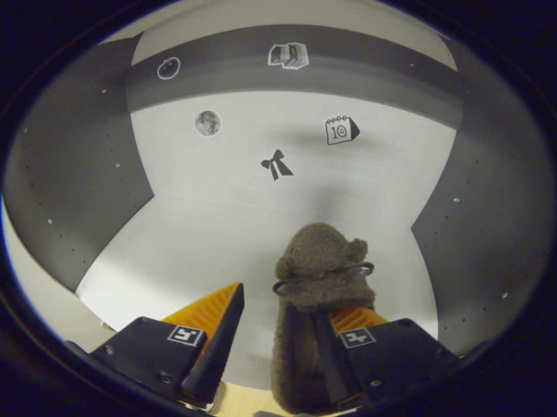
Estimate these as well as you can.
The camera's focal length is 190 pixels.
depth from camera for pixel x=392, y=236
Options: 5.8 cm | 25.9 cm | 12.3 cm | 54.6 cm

25.9 cm

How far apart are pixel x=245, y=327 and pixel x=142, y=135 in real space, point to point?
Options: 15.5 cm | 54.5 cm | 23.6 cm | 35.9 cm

35.9 cm

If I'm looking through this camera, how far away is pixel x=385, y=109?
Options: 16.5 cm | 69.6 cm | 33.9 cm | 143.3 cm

16.5 cm

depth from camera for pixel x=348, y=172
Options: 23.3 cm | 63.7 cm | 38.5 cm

23.3 cm

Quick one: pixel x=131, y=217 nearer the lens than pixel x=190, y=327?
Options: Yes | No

No

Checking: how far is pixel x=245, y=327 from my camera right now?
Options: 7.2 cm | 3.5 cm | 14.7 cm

14.7 cm

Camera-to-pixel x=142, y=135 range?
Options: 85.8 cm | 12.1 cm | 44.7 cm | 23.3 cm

23.3 cm

